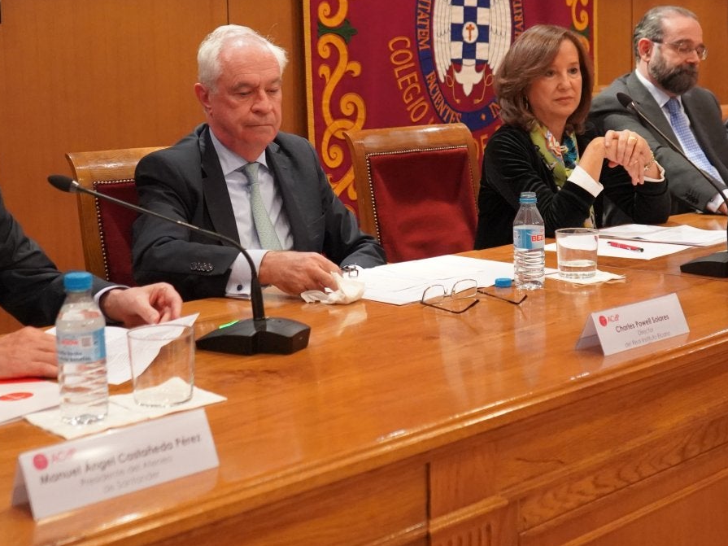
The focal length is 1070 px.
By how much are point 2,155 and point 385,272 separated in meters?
1.82

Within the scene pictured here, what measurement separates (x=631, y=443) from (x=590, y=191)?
117cm

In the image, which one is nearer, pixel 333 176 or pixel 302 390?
pixel 302 390

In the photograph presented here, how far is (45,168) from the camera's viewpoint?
3.53 metres

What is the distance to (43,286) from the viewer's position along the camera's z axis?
77.4 inches

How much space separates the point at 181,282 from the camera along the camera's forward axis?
210 cm

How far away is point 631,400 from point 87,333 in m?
0.72

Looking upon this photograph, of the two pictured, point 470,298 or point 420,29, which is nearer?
point 470,298

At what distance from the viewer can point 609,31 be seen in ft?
17.3

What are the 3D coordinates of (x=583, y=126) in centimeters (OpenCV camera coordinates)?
(60, -40, 293)

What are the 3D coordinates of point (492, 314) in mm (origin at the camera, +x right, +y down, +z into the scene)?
(207, 66, 1731)

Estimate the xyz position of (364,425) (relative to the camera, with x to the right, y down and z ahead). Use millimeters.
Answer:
(0, 166, 1183)

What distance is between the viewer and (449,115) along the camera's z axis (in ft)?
15.1

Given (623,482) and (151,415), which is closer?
(151,415)

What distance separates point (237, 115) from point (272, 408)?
1.13m

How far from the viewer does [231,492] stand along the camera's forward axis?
101 centimetres

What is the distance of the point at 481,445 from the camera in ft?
4.09

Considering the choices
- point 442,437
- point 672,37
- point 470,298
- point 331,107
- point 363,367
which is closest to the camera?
point 442,437

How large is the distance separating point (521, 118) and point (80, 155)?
1135 mm

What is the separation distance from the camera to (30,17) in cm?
343

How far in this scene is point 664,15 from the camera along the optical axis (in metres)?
3.30

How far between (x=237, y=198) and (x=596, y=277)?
82 cm

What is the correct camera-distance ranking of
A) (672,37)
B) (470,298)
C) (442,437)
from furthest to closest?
(672,37) > (470,298) > (442,437)
